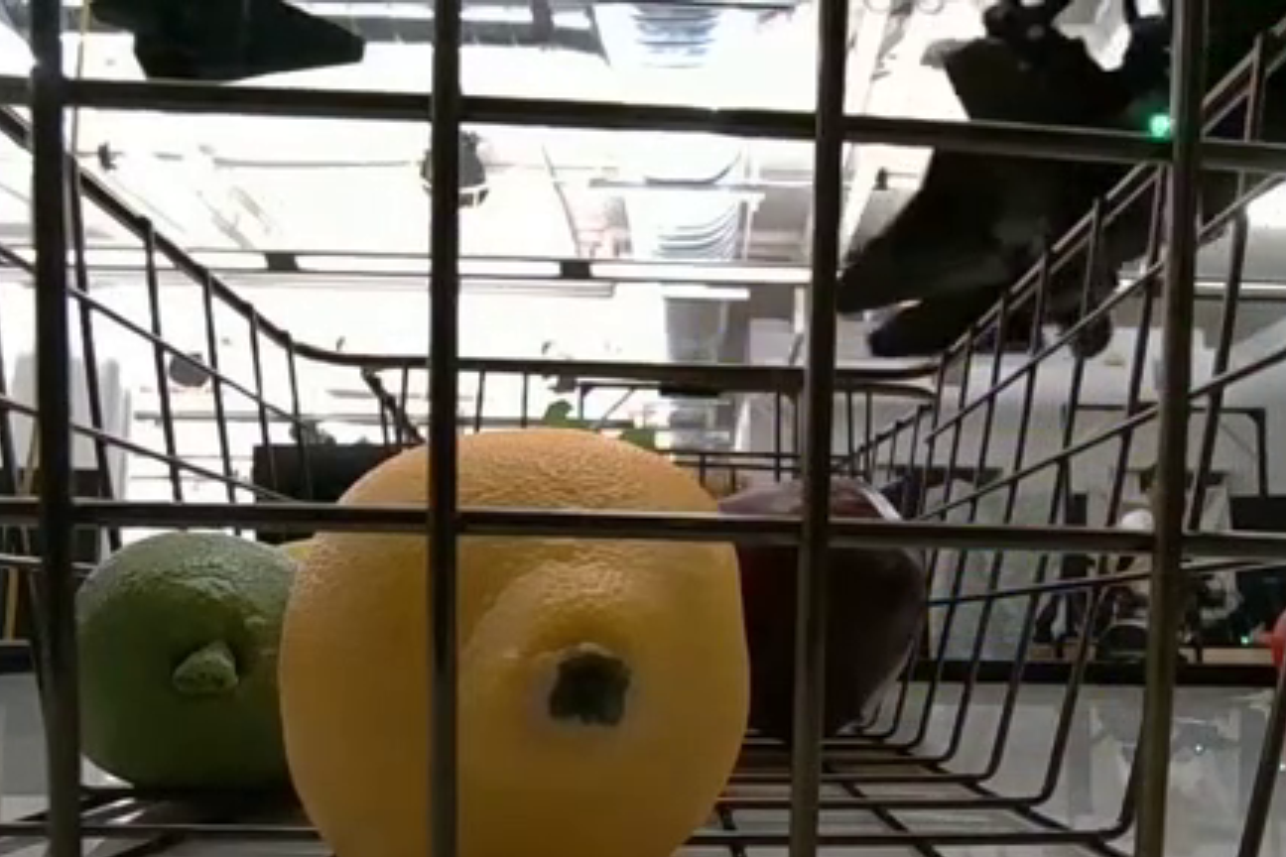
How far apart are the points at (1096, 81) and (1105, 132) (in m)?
0.021
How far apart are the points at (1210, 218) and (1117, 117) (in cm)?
5.2
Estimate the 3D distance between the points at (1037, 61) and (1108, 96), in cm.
3.0
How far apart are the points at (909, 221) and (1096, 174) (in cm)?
6.8
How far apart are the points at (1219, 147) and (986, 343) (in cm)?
11.5
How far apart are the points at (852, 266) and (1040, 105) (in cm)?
9.7
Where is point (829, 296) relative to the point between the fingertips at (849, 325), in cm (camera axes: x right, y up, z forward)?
-1.2, 0.5, -3.0
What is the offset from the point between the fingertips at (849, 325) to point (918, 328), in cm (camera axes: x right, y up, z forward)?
3.3, 0.2, 1.7
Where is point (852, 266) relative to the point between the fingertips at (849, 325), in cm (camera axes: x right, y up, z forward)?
-0.4, 1.5, -3.8
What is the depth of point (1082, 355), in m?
0.443
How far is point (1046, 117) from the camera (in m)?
0.298
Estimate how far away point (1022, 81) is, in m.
0.302
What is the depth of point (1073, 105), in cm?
35.7
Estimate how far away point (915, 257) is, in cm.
36.3
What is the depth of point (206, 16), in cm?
45.1
